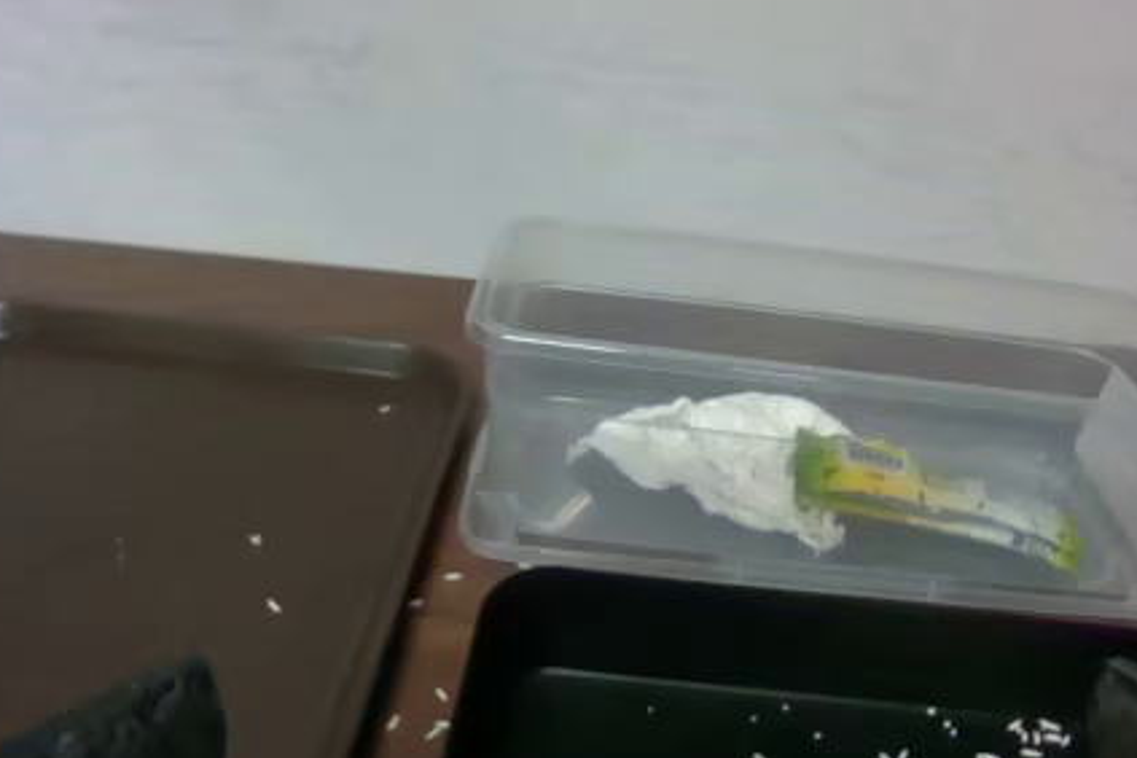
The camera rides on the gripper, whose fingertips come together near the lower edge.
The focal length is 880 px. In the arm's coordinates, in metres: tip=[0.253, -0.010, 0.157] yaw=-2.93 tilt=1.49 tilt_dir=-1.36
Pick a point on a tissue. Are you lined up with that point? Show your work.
Tissue: pixel (702, 442)
Spot straight below the gripper: below the image
Error right in the image ≈ 0.034 m
Error up in the image ≈ 0.270 m
Image right, in the arm's axes = (cos(yaw), sin(yaw)) = (cos(-2.93), sin(-2.93)) = (-0.978, -0.210)
Image up, in the arm's axes = (-sin(yaw), cos(yaw)) = (0.210, -0.978)
Move = error right · image right + error up · image up = 0.034 · (-0.978, -0.210) + 0.270 · (0.210, -0.978) = (0.023, -0.271) m
Goal = tip + move = (0.253, -0.010) + (0.023, -0.271) = (0.276, -0.281) m
Length of the move = √(0.023² + (-0.271)²) = 0.272 m
Lined up (within 0.02 m)? 0.272 ≥ 0.02, so no
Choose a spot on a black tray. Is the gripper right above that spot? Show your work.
Black tray: pixel (676, 716)
Spot straight below the gripper: below the image
Error right in the image ≈ 0.023 m
Error up in the image ≈ 0.146 m
Image right, in the arm's axes = (cos(yaw), sin(yaw)) = (cos(-2.93), sin(-2.93)) = (-0.978, -0.210)
Image up, in the arm's axes = (-sin(yaw), cos(yaw)) = (0.210, -0.978)
Move = error right · image right + error up · image up = 0.023 · (-0.978, -0.210) + 0.146 · (0.210, -0.978) = (0.008, -0.148) m
Goal = tip + move = (0.253, -0.010) + (0.008, -0.148) = (0.261, -0.158) m
Length of the move = √(0.008² + (-0.148)²) = 0.148 m
Lined up (within 0.02 m)? 0.148 ≥ 0.02, so no
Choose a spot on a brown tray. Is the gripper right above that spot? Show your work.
Brown tray: pixel (84, 498)
Spot straight below the gripper: below the image
Error right in the image ≈ -0.224 m
Error up in the image ≈ 0.231 m
Image right, in the arm's axes = (cos(yaw), sin(yaw)) = (cos(-2.93), sin(-2.93)) = (-0.978, -0.210)
Image up, in the arm's axes = (-sin(yaw), cos(yaw)) = (0.210, -0.978)
Move = error right · image right + error up · image up = -0.224 · (-0.978, -0.210) + 0.231 · (0.210, -0.978) = (0.268, -0.179) m
Goal = tip + move = (0.253, -0.010) + (0.268, -0.179) = (0.521, -0.189) m
Length of the move = √(0.268² + (-0.179)²) = 0.322 m
Lined up (within 0.02 m)? 0.322 ≥ 0.02, so no
